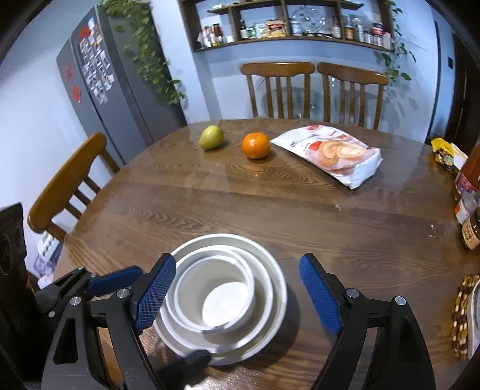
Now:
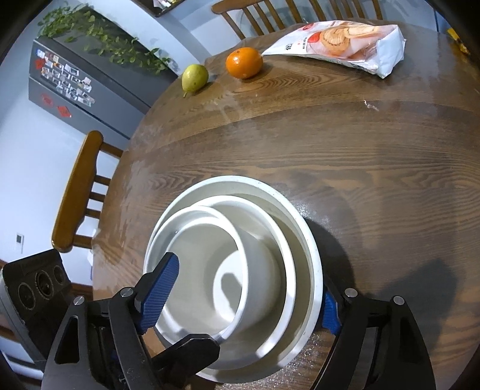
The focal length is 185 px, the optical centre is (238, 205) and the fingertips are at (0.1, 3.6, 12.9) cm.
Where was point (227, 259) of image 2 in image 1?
[219, 288]
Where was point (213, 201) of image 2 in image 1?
[227, 249]
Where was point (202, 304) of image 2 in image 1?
[194, 313]
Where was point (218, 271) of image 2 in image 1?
[210, 293]
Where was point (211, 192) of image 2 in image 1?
[223, 243]
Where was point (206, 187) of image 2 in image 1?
[220, 238]
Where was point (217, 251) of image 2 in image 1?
[215, 280]
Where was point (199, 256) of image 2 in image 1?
[202, 281]
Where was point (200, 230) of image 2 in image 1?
[218, 263]
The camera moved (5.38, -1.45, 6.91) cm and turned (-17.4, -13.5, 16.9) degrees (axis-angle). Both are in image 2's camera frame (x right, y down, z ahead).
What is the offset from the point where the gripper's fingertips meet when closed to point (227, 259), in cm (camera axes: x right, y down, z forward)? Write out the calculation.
In image 1: (219, 288)
Lens distortion: small
Corrected for the turn = (219, 288) rotated by (17.4, 13.5, -16.9) degrees = (278, 224)
Disparity in x = 278 - 227 = 51 px
Pixels from centre = 278 - 238 = 40 px
Depth = (focal length · move right - pixels from centre · move ahead) / disparity = (185 · 5.38 - 40 · 6.91) / 51 = (995.3 - 276.4) / 51 = 718.9 / 51 = 14.1 cm
Right of the camera ≈ -0.8 cm
Down from the camera ≈ 4.3 cm
From the fingertips = (right, down, depth) - fingertips = (-0.8, 4.3, 14.1) - (0.1, 3.6, 12.9) = (-0.9, 0.7, 1.2) cm
Would closing now pinch that exact spot? maybe
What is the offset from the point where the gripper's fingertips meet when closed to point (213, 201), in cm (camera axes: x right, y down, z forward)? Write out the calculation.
In image 1: (227, 249)
Lens distortion: small
Corrected for the turn = (227, 249) rotated by (17.4, 13.5, -16.9) degrees = (275, 188)
Disparity in x = 275 - 213 = 62 px
Pixels from centre = 275 - 238 = 37 px
Depth = (focal length · move right - pixels from centre · move ahead) / disparity = (185 · 5.38 - 37 · 6.91) / 62 = (995.3 - 255.67) / 62 = 739.63 / 62 = 11.9 cm
Right of the camera = (x - centre x) · depth / focal length = (213 - 238) · 11.9 / 185 = -1.6 cm
Down from the camera = (y - centre y) · depth / focal length = (201 - 205) · 11.9 / 185 = -0.3 cm
From the fingertips = (right, down, depth) - fingertips = (-1.6, -0.3, 11.9) - (0.1, 3.6, 12.9) = (-1.7, -3.9, -1.0) cm
Would closing now pinch that exact spot? no
